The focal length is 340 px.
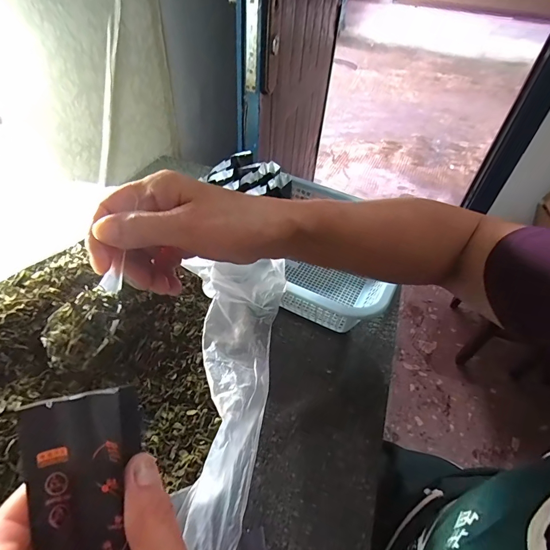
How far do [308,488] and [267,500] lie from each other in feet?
0.143

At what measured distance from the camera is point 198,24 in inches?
33.43

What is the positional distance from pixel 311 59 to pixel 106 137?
0.754 meters

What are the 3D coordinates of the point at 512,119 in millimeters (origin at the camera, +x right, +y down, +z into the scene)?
(1059, -692, 1525)

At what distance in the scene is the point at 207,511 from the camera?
0.755 ft

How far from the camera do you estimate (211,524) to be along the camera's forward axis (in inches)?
8.94

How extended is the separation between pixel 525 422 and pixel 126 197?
1.493 m

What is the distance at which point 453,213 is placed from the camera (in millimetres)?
328

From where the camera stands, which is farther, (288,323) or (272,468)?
(288,323)

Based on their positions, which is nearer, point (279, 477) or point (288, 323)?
point (279, 477)

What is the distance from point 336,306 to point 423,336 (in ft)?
3.846

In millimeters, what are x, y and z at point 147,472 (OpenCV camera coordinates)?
(-65, 100, 174)

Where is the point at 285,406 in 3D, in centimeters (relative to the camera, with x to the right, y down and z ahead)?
(1.3, 15.9, 41.4)

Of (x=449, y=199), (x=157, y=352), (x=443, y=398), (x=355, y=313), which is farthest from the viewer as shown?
(x=449, y=199)

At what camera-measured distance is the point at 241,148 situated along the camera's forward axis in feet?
2.931

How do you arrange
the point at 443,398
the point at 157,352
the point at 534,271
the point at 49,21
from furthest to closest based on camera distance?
the point at 443,398
the point at 49,21
the point at 157,352
the point at 534,271

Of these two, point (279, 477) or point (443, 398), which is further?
point (443, 398)

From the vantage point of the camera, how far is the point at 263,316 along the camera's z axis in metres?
0.338

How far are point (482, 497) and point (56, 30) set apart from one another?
0.759m

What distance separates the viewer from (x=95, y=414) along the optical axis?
175 millimetres

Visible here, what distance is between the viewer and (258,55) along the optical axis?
751mm

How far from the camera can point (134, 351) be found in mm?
336

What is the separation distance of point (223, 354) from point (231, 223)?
0.139 meters
